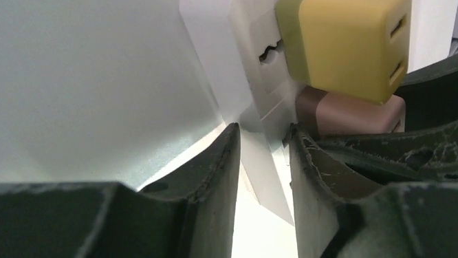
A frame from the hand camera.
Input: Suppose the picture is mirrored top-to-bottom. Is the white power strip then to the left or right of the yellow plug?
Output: left
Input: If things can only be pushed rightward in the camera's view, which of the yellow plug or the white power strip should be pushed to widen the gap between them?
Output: the yellow plug
